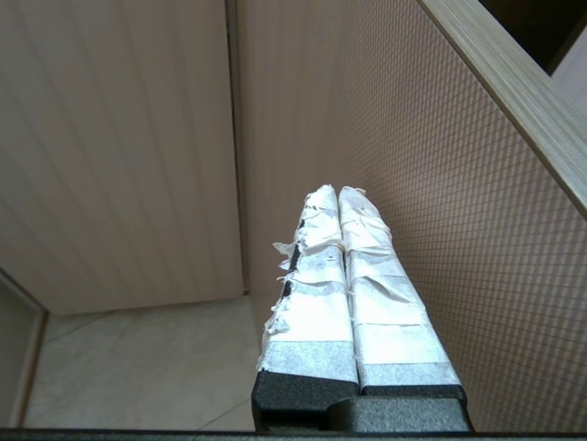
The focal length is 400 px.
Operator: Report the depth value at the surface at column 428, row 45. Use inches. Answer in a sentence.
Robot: The distance between the lens and the surface at column 428, row 45 is 4 inches.
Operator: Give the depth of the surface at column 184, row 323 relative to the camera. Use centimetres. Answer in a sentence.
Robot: In this image, the depth of the surface at column 184, row 323 is roughly 95 centimetres.
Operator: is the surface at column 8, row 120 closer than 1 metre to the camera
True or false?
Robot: true
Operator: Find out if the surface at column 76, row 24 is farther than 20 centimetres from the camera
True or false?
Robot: true
